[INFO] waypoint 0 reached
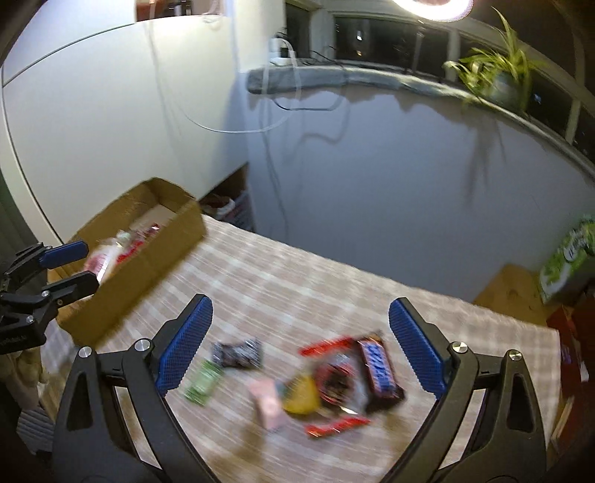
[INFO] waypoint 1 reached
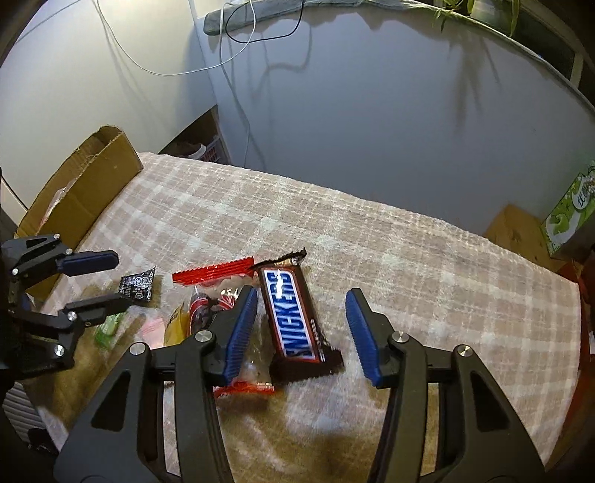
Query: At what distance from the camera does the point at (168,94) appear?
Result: Approximately 459 mm
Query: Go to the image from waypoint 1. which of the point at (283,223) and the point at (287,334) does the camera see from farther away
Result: The point at (283,223)
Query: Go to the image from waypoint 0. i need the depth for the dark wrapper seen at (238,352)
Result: Approximately 188 mm
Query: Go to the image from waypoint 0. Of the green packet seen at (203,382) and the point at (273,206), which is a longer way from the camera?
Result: The point at (273,206)
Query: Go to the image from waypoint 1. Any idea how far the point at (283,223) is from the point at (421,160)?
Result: Approximately 517 mm
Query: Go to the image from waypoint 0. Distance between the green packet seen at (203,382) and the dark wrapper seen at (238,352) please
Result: Approximately 49 mm
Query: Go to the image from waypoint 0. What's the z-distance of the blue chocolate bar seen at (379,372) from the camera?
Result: Approximately 160 mm
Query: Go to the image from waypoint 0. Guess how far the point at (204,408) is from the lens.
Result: Approximately 152 mm
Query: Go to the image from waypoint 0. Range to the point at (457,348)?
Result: Approximately 60 mm
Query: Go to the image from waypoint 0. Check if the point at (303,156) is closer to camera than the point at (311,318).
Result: No
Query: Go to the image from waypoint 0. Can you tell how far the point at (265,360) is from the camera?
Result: Approximately 192 mm
